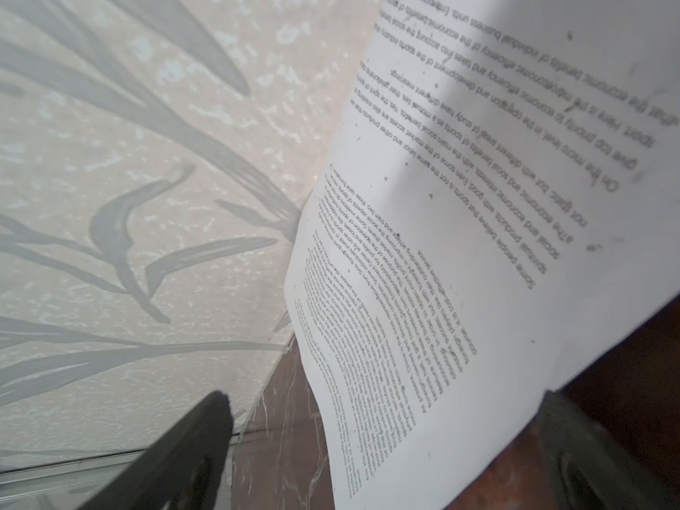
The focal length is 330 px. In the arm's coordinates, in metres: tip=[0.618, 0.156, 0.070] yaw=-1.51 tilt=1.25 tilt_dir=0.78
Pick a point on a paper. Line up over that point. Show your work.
Paper: pixel (597, 109)
Where the gripper would land: (506, 393)
Error right in the picture ≈ 0.049 m
Error up in the picture ≈ 0.078 m
Picture right, in the arm's axes = (cos(yaw), sin(yaw)) = (cos(-1.51), sin(-1.51)) = (0.061, -0.998)
Picture up, in the arm's axes = (-sin(yaw), cos(yaw)) = (0.998, 0.061)
Move = error right * picture right + error up * picture up = 0.049 * (0.061, -0.998) + 0.078 * (0.998, 0.061) = (0.081, -0.044) m
Goal = tip + move = (0.618, 0.156) + (0.081, -0.044) = (0.699, 0.112) m
Distance to move = sqrt(0.081^2 + (-0.044)^2) = 0.092 m
Lined up already (within 0.02 m)? 0.092 >= 0.02, so no
